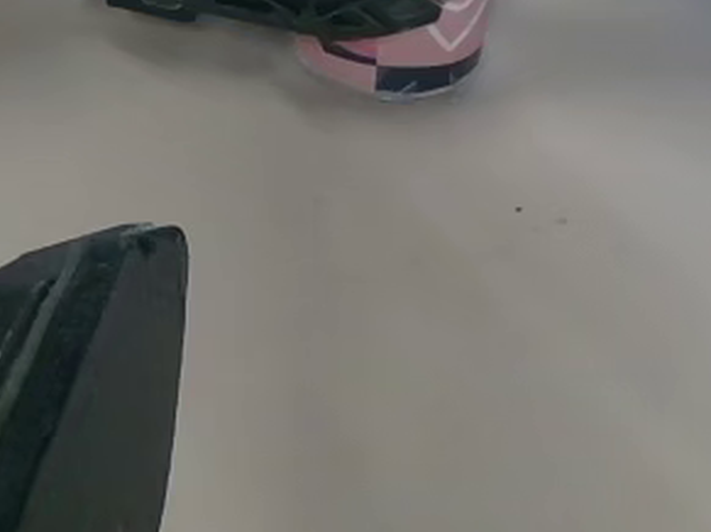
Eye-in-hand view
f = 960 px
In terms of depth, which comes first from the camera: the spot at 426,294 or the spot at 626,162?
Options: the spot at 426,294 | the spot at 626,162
the spot at 426,294
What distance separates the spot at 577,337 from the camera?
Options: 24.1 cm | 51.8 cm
24.1 cm
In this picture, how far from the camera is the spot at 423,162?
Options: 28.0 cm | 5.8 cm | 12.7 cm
28.0 cm
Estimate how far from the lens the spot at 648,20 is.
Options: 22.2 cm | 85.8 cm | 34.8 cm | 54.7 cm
34.8 cm
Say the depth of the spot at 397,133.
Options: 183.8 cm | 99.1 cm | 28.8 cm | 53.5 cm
28.8 cm
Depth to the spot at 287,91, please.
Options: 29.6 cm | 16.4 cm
29.6 cm
